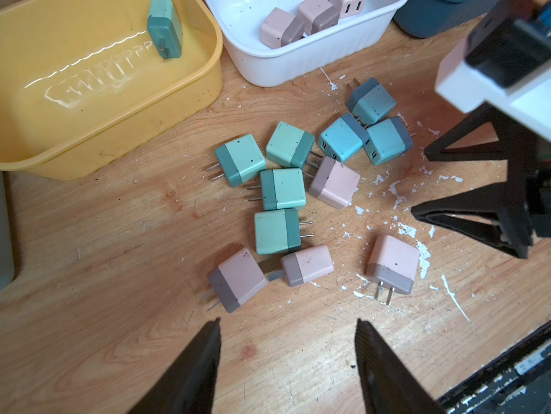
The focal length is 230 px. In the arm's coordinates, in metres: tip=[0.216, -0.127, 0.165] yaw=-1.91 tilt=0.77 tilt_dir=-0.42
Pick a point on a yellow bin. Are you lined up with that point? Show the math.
Yellow bin: pixel (66, 89)
Going straight down, the gripper lands at: (274, 298)
Error right in the image ≈ -0.253 m
Error up in the image ≈ 0.222 m
Image right, in the arm's axes = (cos(yaw), sin(yaw)) = (cos(-1.91), sin(-1.91)) = (-0.333, -0.943)
Image up, in the arm's axes = (-sin(yaw), cos(yaw)) = (0.943, -0.333)
Move = error right · image right + error up · image up = -0.253 · (-0.333, -0.943) + 0.222 · (0.943, -0.333) = (0.294, 0.165) m
Goal = tip + move = (0.216, -0.127) + (0.294, 0.165) = (0.510, 0.038) m
Length of the move = √(0.294² + 0.165²) = 0.337 m
Lined up (within 0.02 m)? 0.337 ≥ 0.02, so no
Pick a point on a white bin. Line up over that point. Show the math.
White bin: pixel (268, 66)
Going straight down, the gripper lands at: (274, 298)
Error right in the image ≈ -0.010 m
Error up in the image ≈ 0.232 m
Image right, in the arm's axes = (cos(yaw), sin(yaw)) = (cos(-1.91), sin(-1.91)) = (-0.333, -0.943)
Image up, in the arm's axes = (-sin(yaw), cos(yaw)) = (0.943, -0.333)
Move = error right · image right + error up · image up = -0.010 · (-0.333, -0.943) + 0.232 · (0.943, -0.333) = (0.222, -0.068) m
Goal = tip + move = (0.216, -0.127) + (0.222, -0.068) = (0.438, -0.195) m
Length of the move = √(0.222² + (-0.068)²) = 0.232 m
Lined up already (within 0.02 m)? 0.232 ≥ 0.02, so no
